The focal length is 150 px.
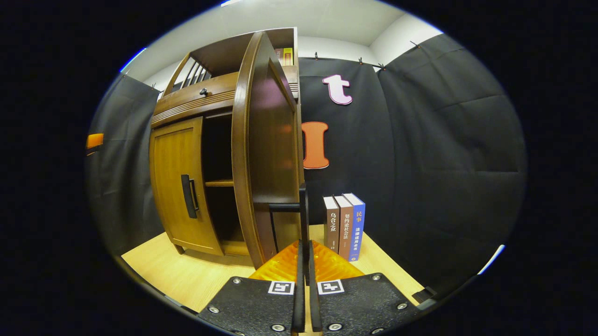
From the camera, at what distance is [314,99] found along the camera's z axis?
913 millimetres

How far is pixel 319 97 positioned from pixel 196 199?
97.4 centimetres

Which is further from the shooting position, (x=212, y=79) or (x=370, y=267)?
(x=370, y=267)

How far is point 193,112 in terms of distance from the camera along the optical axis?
1.095ft

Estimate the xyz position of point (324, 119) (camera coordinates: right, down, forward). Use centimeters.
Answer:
(16.2, -38.9, 92.0)

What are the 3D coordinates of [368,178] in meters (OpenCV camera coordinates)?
(0.452, 0.053, 0.920)

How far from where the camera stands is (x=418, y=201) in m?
0.67

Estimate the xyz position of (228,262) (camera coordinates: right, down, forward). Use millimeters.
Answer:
(-304, 437, 471)

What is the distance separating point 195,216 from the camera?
355mm

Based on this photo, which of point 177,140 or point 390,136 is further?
point 390,136

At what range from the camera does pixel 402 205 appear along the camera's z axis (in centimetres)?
81.4

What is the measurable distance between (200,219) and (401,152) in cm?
116.1

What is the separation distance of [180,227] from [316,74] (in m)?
1.32

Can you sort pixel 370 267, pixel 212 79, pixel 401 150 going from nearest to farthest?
pixel 212 79 → pixel 370 267 → pixel 401 150

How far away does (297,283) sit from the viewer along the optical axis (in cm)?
6.5

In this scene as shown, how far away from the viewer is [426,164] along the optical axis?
62.6 centimetres

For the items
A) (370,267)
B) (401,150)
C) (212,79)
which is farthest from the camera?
(401,150)

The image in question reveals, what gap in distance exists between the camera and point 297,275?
0.247 feet

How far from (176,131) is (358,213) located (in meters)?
0.67

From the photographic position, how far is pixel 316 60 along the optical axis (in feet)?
2.97

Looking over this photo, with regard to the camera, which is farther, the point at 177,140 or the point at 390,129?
the point at 390,129

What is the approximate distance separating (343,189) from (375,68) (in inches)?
50.05

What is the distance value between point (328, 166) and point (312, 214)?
0.38 metres
